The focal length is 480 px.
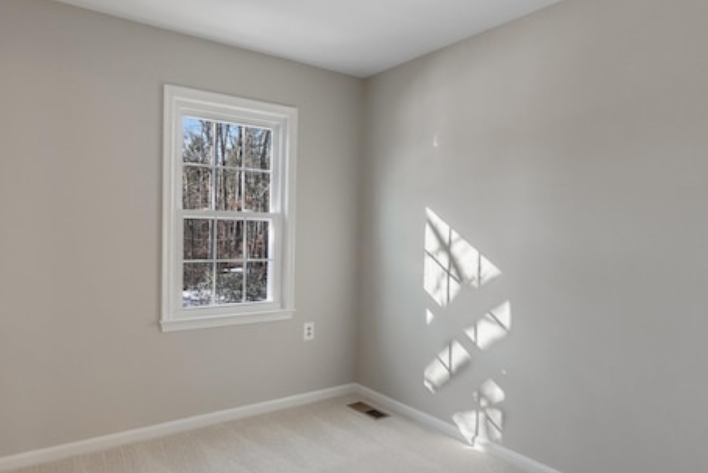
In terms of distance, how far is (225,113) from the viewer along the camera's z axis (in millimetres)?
3190

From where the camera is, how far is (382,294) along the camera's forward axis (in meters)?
3.65

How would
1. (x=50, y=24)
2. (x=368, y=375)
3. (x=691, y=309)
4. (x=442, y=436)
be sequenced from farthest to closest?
1. (x=368, y=375)
2. (x=442, y=436)
3. (x=50, y=24)
4. (x=691, y=309)

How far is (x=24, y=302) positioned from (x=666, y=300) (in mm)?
3101

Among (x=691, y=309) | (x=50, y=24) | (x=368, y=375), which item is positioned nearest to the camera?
(x=691, y=309)

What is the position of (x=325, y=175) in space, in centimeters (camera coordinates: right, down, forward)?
(-22, -45, 364)

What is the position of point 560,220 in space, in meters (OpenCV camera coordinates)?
(1.05, -0.08, 2.55)

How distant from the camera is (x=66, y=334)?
2539 millimetres

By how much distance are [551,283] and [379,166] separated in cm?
159

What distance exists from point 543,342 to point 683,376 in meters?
0.61

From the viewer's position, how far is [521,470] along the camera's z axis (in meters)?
2.63

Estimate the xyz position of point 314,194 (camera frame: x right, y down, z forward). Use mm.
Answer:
(-303, -309, 3579)

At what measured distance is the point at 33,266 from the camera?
2.44 meters

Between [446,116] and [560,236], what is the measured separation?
1.09 meters

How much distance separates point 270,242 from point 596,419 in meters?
2.23

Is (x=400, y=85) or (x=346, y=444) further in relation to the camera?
(x=400, y=85)

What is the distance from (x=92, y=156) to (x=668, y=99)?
9.34 feet

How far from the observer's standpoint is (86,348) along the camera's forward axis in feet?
8.55

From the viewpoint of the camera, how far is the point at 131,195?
2755mm

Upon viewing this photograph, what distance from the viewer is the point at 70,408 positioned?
255cm

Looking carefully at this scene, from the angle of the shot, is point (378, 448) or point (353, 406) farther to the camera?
point (353, 406)

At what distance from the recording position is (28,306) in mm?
2427

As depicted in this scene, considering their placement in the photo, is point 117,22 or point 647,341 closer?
point 647,341
